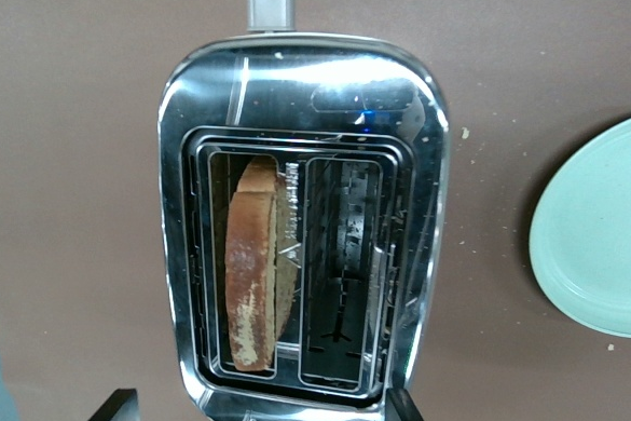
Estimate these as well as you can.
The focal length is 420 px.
How far forward along the gripper's pointing direction does the bottom bread slice at pixel <250, 229> sit relative to the gripper's fingertips (cm)?
=> 2.6 cm
How far forward along the gripper's pointing direction does the plate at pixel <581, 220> sit relative to the gripper's fingertips (cm)?
=> 19.8 cm
Is the bottom bread slice at pixel <250, 229> left or right of the gripper, and by how much (cm)?
=> 0.7 cm to the left
If I wanted my jaws lined up with the plate, how far would I slide sideways (cm)?
=> 26.1 cm to the right
